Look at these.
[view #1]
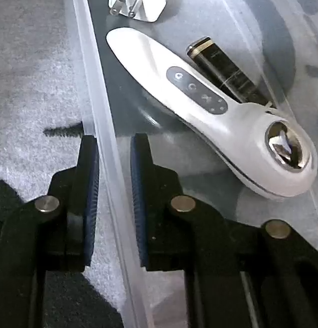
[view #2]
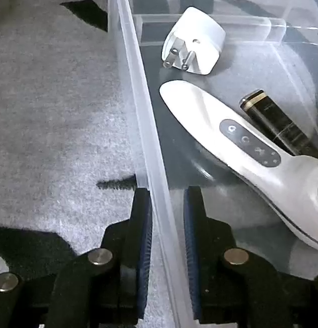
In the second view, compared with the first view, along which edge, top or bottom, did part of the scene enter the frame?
top
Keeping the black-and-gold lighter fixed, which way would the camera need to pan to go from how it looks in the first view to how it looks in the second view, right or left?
left
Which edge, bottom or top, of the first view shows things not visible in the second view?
bottom
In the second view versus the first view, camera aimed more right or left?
left
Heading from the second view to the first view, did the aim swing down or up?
down
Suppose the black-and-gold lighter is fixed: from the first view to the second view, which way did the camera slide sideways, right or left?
left
